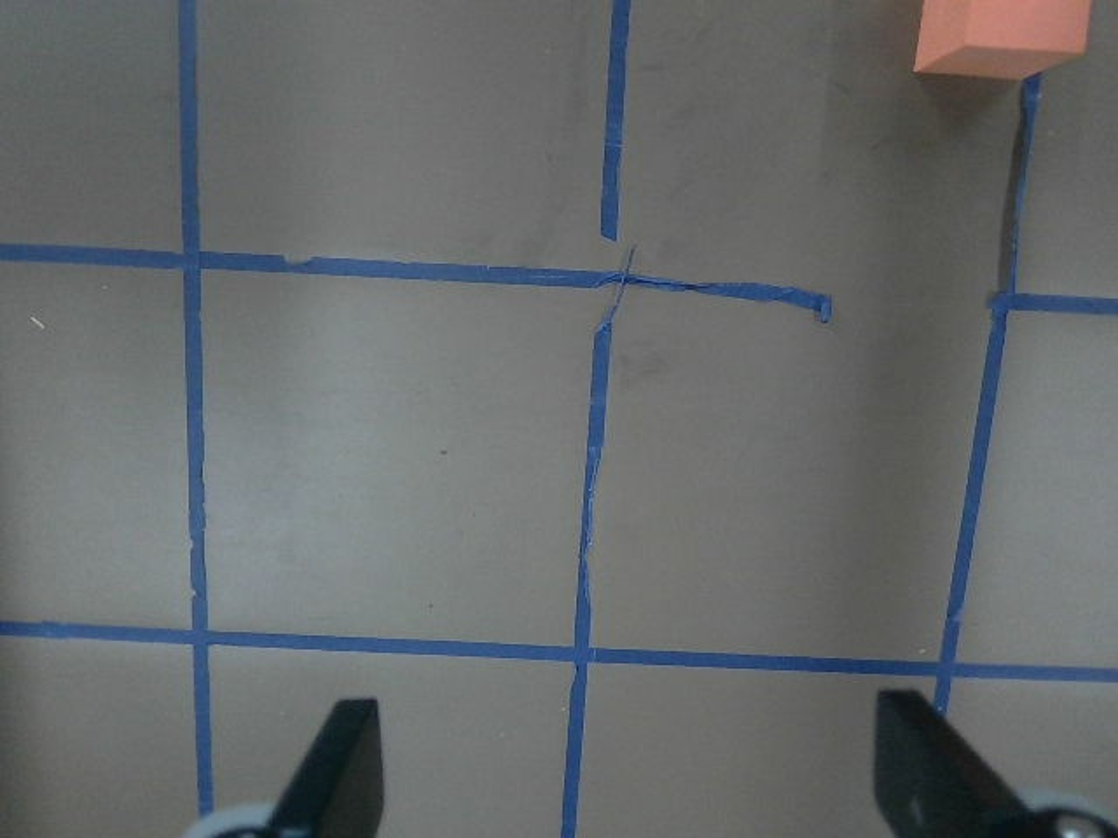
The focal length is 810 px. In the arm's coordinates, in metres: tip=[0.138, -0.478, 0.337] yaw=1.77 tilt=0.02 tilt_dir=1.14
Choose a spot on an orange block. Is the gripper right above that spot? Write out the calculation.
Orange block: at (996, 39)
Spot straight below the gripper: (578, 453)
Offset right in the picture ≈ 0.211 m
Offset up in the picture ≈ 0.217 m
Picture right, in the arm's axes = (cos(yaw), sin(yaw)) = (cos(1.77), sin(1.77)) = (-0.198, 0.980)
Picture up, in the arm's axes = (-sin(yaw), cos(yaw)) = (-0.980, -0.198)
Move = offset right × picture right + offset up × picture up = 0.211 × (-0.198, 0.980) + 0.217 × (-0.980, -0.198) = (-0.254, 0.164) m
New position = tip + move = (0.138, -0.478) + (-0.254, 0.164) = (-0.116, -0.314) m
Distance to move = √((-0.254)² + 0.164²) = 0.302 m
Lined up (within 0.02 m)? 0.302 ≥ 0.02, so no
